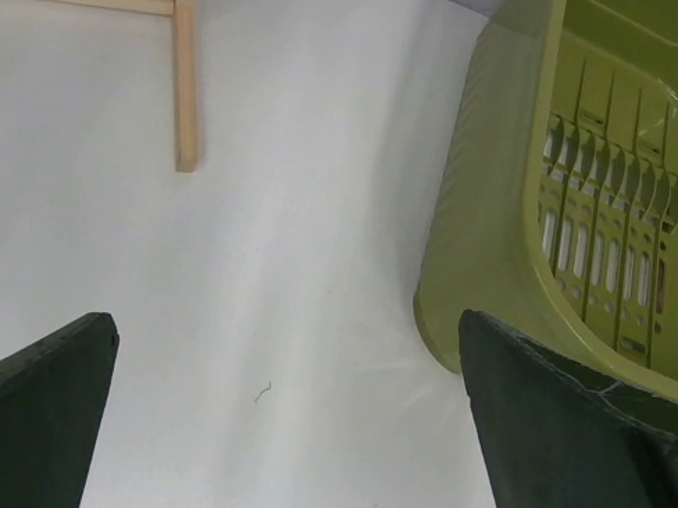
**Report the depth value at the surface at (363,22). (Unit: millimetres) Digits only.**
525

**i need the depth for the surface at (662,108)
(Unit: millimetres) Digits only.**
592

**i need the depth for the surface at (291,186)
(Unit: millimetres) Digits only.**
450

